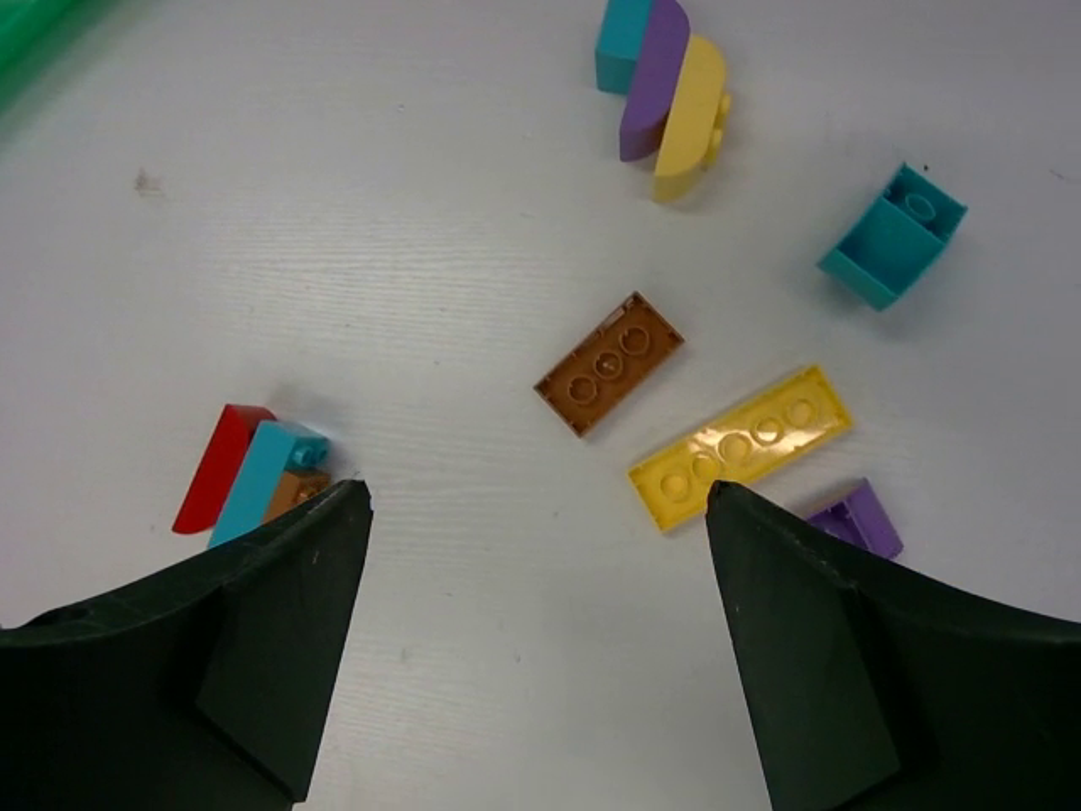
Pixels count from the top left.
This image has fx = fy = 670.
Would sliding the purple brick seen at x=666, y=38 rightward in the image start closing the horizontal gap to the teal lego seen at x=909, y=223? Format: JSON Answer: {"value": "yes"}
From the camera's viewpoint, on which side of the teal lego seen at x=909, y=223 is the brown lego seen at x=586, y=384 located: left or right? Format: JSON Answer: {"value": "left"}
